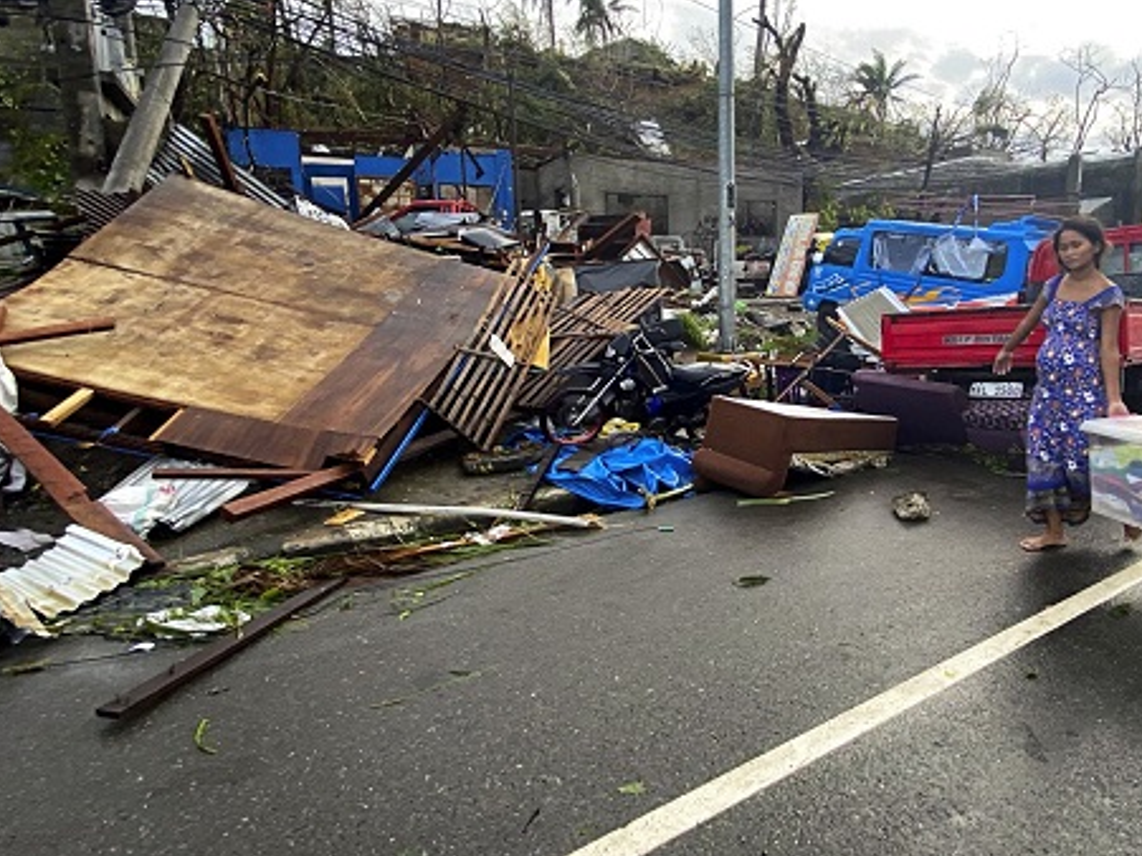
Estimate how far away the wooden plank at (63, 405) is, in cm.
488.1
